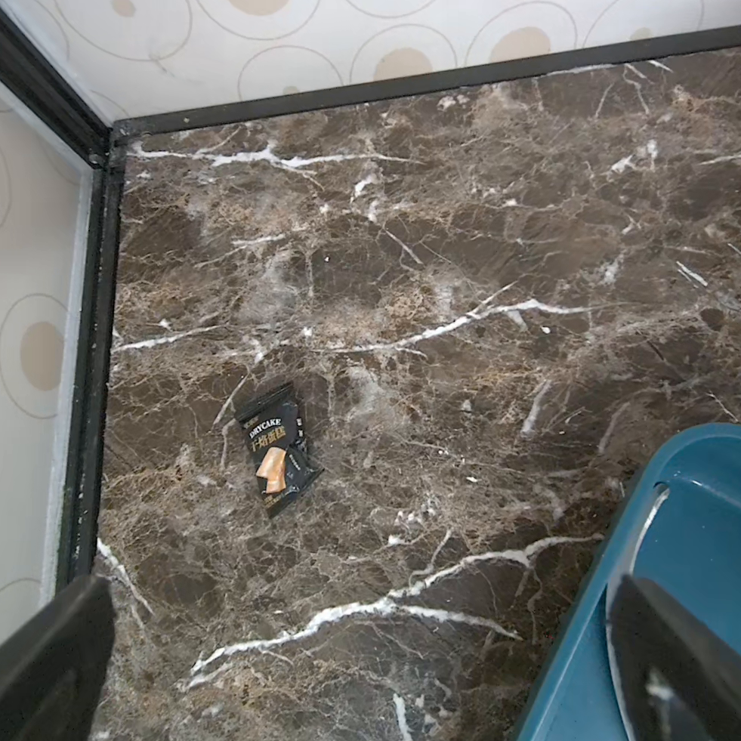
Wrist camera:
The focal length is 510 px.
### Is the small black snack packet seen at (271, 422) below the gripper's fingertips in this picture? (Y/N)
N

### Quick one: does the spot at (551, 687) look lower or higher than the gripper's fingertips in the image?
lower

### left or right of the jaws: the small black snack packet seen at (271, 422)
left

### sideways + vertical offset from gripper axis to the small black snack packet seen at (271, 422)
6.7 cm to the left / 14.7 cm down

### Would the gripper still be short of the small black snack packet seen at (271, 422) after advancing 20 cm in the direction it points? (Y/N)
Y

